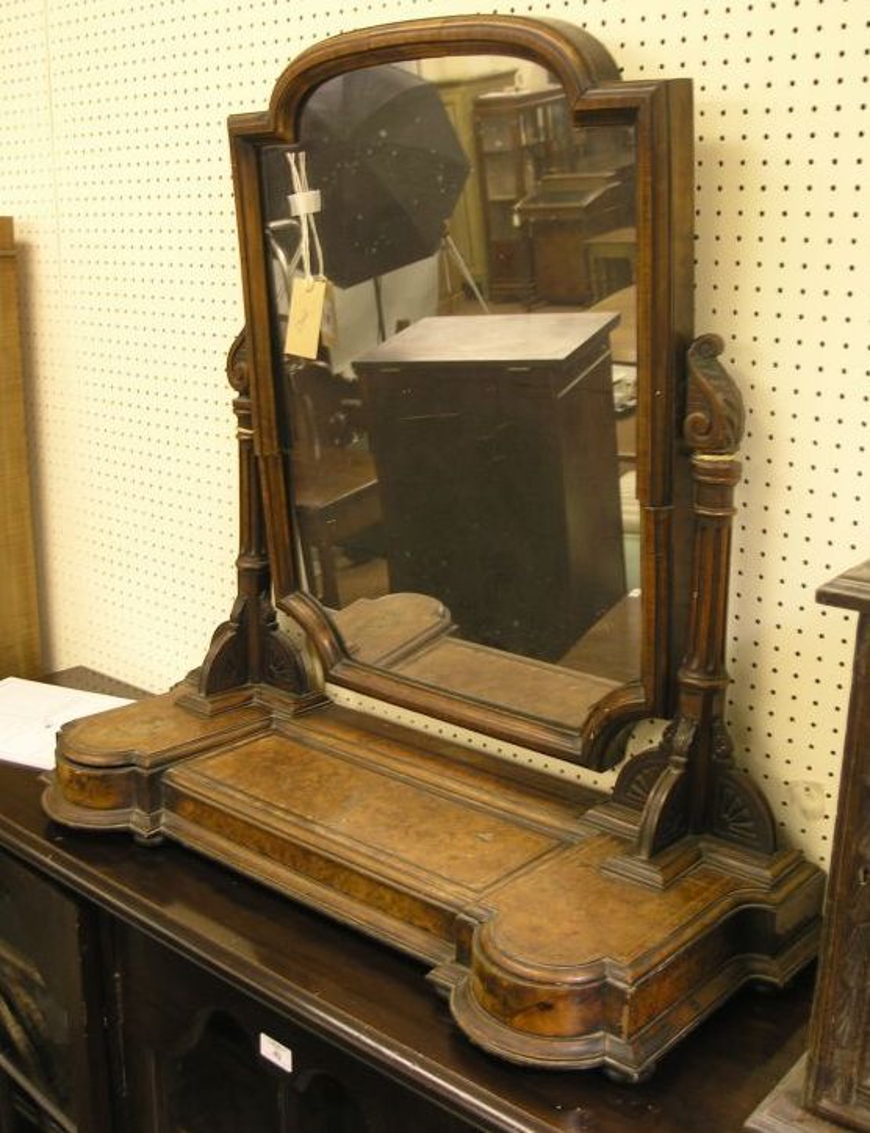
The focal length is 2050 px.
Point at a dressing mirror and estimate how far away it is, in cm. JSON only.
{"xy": [474, 556], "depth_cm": 168.0}
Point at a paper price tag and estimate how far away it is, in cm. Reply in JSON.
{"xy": [305, 316], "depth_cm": 175.9}
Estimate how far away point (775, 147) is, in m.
1.485
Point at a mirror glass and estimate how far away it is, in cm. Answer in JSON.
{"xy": [463, 381], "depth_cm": 164.6}
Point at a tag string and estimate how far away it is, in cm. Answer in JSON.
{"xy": [305, 219], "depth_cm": 173.5}
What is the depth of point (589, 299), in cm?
155.2
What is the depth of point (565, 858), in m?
1.575
